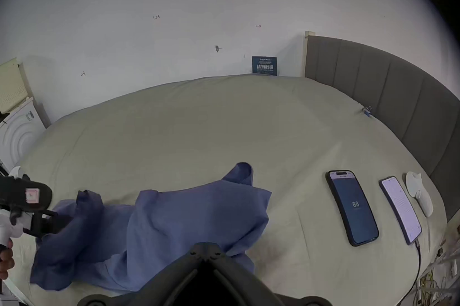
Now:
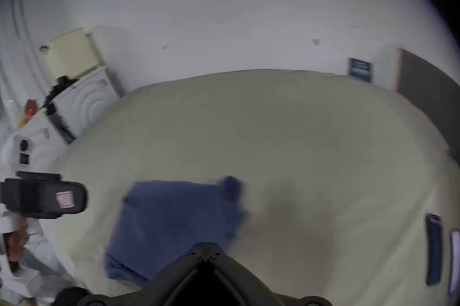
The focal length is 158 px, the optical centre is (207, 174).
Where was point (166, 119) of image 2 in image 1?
[73, 144]
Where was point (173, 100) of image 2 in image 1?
[83, 125]
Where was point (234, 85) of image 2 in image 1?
[134, 103]
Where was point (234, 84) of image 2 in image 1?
[134, 102]
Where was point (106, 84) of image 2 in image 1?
[33, 116]
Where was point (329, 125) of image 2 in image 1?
[202, 118]
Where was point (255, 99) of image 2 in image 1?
[144, 112]
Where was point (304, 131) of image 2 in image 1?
[174, 129]
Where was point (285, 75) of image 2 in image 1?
[185, 85]
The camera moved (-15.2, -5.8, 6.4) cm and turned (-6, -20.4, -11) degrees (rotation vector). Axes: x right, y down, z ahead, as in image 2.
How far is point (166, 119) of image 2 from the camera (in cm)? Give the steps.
Same point in image 1: (73, 144)
Lens distortion: too large to triangulate
Depth ≈ 53.4 cm
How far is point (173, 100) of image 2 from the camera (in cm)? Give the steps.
Same point in image 1: (83, 125)
Lens distortion: too large to triangulate
Depth ≈ 67.0 cm
